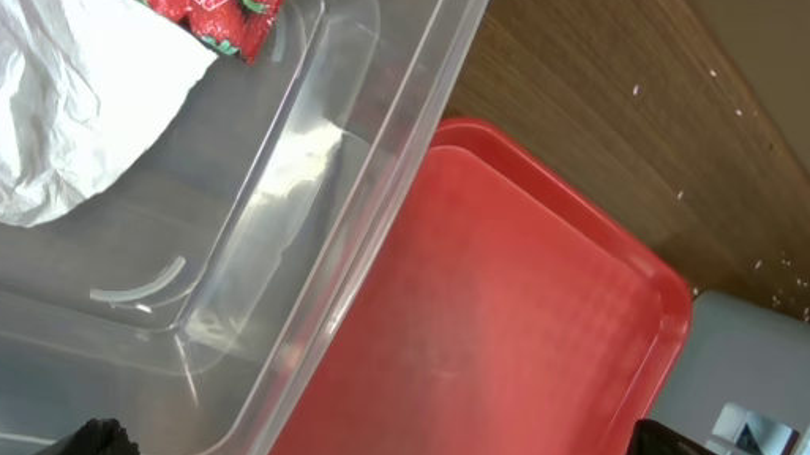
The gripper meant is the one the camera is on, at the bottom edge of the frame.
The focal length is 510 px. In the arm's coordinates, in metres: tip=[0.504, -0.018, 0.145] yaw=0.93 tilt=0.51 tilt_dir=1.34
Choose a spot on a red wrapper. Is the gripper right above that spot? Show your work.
Red wrapper: at (209, 3)
Where the gripper would land: (291, 346)
Error right in the image: about -0.001 m
Error up in the image: about 0.100 m
Image right, in the arm's axes = (cos(yaw), sin(yaw)) = (cos(0.93), sin(0.93)) = (0.598, 0.802)
Image up, in the arm's axes = (-sin(yaw), cos(yaw)) = (-0.802, 0.598)
Move = error right * image right + error up * image up = -0.001 * (0.598, 0.802) + 0.100 * (-0.802, 0.598) = (-0.081, 0.059) m
New position = tip + move = (0.504, -0.018) + (-0.081, 0.059) = (0.423, 0.041) m
Distance to move = sqrt((-0.081)^2 + 0.059^2) = 0.100 m
Lined up (within 0.02 m)? 0.100 >= 0.02, so no
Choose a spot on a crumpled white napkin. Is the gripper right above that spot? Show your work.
Crumpled white napkin: at (3, 108)
Where the gripper would land: (291, 346)
Error right in the image: about -0.066 m
Error up in the image: about 0.063 m
Image right, in the arm's axes = (cos(yaw), sin(yaw)) = (cos(0.93), sin(0.93)) = (0.598, 0.802)
Image up, in the arm's axes = (-sin(yaw), cos(yaw)) = (-0.802, 0.598)
Move = error right * image right + error up * image up = -0.066 * (0.598, 0.802) + 0.063 * (-0.802, 0.598) = (-0.090, -0.015) m
New position = tip + move = (0.504, -0.018) + (-0.090, -0.015) = (0.414, -0.033) m
Distance to move = sqrt((-0.090)^2 + (-0.015)^2) = 0.091 m
Lined up (within 0.02 m)? 0.091 >= 0.02, so no
